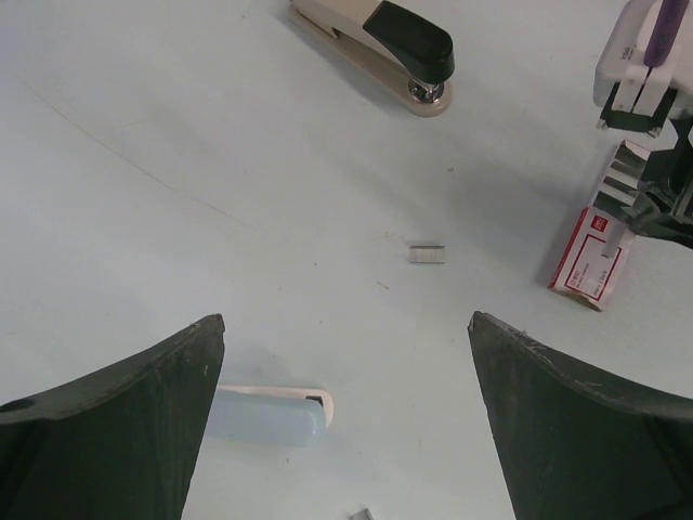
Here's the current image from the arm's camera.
How far ahead along the tool axis is the stapler at column 379, row 43 from the TCP? No need to be exact.
226 mm
Within 10 mm, is the end effector aimed at the stapler at column 379, row 43? Yes or no?
No
